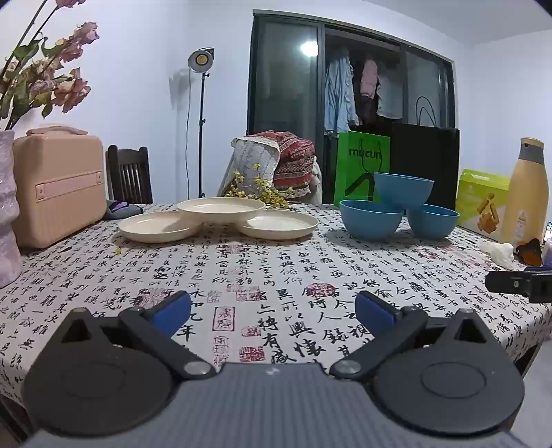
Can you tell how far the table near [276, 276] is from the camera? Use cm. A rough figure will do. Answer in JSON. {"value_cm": 36}
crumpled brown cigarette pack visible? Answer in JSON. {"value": false}
